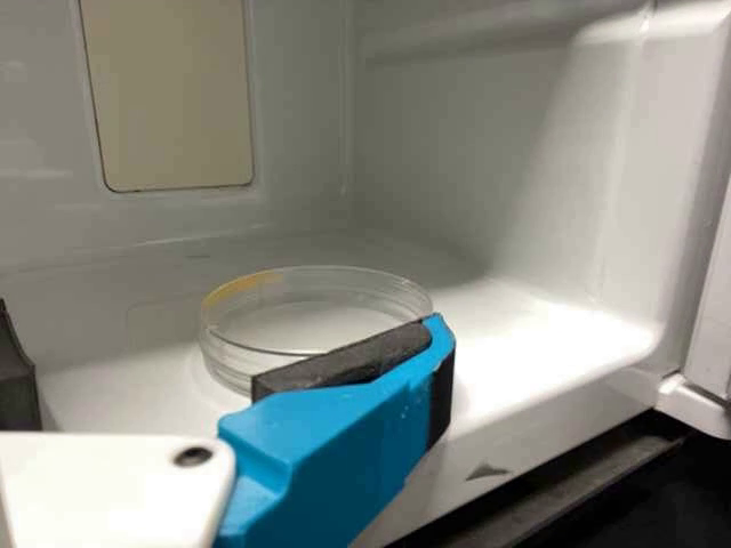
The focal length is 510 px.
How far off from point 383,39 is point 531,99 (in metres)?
0.14

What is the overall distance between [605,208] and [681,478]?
0.415 ft

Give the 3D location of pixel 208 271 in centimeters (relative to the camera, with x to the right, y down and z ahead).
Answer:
(-9.2, 0.1, 30.9)

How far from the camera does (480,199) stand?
11.57 inches

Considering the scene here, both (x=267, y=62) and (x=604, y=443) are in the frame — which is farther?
(x=267, y=62)

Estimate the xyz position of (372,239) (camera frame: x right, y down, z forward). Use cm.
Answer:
(0.8, -2.3, 37.9)

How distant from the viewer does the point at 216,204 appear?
36.6cm

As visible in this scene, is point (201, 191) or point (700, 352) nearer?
point (700, 352)

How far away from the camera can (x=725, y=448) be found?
226 mm

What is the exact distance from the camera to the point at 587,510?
200mm

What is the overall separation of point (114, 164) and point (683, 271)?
0.32 meters

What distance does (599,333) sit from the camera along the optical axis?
8.88 inches

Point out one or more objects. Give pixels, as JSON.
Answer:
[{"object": "petri dish", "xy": [314, 327]}]

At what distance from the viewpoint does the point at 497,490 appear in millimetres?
191

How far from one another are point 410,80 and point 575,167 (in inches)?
5.61

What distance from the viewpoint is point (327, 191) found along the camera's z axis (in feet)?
1.33

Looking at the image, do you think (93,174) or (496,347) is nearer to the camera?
(496,347)

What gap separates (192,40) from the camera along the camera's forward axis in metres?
0.33
